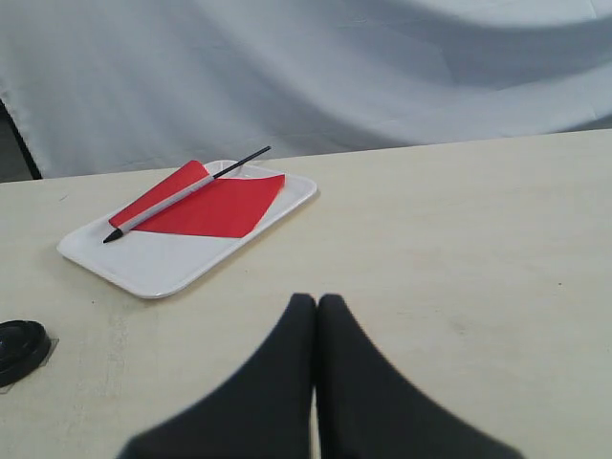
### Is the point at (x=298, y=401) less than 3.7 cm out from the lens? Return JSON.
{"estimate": false}

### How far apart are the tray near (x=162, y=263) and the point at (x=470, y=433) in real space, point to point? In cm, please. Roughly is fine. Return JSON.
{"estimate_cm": 43}

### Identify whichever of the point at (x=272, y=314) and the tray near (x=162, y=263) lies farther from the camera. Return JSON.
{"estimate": "tray near (x=162, y=263)"}

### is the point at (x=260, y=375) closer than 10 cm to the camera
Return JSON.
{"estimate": true}

